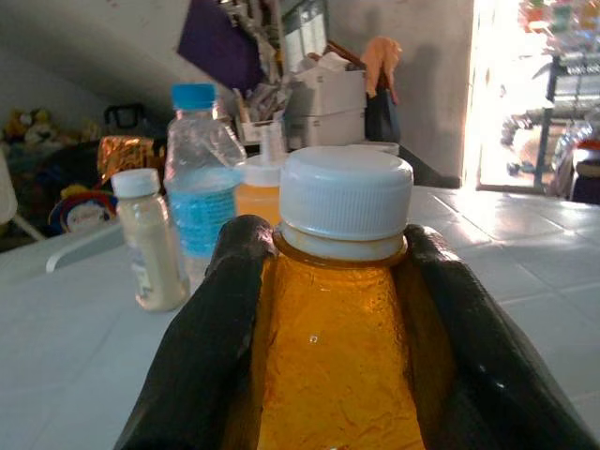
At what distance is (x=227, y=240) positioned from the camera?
3.14 inches

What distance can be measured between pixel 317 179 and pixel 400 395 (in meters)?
0.048

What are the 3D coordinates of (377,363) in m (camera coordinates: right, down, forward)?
(0.016, 0.030, 0.078)

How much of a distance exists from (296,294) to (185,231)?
0.225m

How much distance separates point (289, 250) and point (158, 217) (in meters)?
0.308

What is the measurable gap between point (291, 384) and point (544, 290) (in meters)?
0.395

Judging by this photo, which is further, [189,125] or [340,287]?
[189,125]

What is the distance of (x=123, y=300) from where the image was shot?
41.9cm

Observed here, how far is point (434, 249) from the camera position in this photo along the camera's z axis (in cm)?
8.0

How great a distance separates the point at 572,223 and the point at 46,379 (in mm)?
642

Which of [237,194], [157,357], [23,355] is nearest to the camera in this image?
[157,357]

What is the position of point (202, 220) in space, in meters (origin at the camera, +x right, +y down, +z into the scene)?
(-0.072, 0.001, 0.278)

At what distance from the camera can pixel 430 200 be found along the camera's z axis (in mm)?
664

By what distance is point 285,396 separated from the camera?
79 mm

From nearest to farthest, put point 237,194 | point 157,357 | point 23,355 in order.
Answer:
point 157,357 < point 237,194 < point 23,355

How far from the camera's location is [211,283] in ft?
0.224

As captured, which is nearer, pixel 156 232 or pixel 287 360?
pixel 287 360

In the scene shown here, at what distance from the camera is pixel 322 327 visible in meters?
0.078

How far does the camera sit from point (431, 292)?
71 mm

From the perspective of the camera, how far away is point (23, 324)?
39.1 centimetres

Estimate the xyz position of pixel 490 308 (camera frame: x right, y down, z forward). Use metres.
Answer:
(0.033, 0.015, 0.065)
